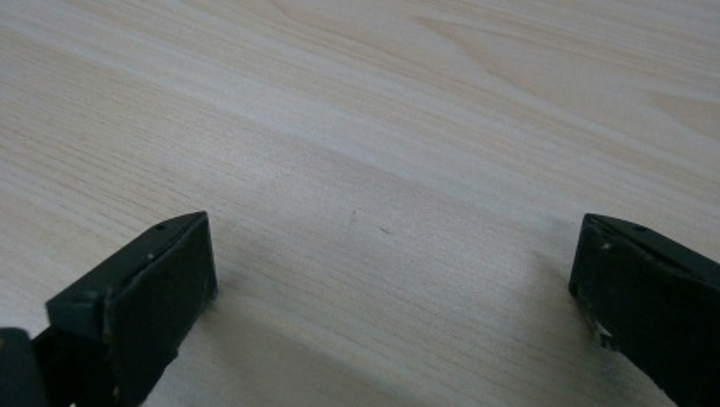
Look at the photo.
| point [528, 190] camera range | 11.5 cm. |
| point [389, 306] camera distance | 10.0 cm. |
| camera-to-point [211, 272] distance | 8.9 cm. |
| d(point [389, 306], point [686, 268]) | 6.3 cm. |
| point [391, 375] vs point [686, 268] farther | Point [391, 375]. |
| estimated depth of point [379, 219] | 11.0 cm. |
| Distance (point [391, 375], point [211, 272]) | 5.1 cm. |
